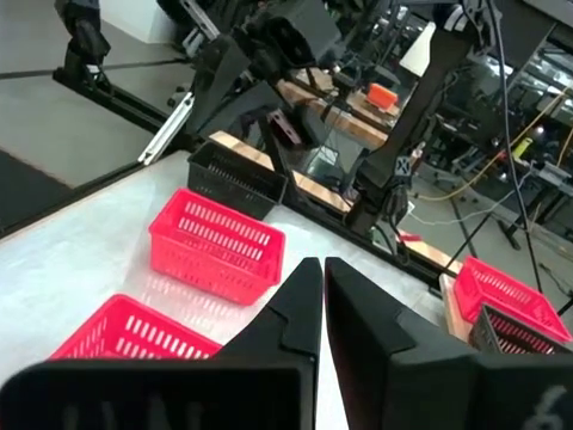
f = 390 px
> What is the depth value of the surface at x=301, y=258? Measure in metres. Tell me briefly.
The depth is 0.585 m.
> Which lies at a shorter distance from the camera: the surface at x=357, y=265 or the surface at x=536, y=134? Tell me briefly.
Going with the surface at x=357, y=265.
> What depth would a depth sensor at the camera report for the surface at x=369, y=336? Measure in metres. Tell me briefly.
Close to 0.066 m.
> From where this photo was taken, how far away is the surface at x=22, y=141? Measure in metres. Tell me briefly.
It's about 1.759 m away.
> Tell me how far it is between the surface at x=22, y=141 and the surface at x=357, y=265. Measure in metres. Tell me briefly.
Just about 1.770 m.
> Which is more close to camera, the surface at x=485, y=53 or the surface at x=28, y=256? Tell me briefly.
Pretty sure it's the surface at x=28, y=256.
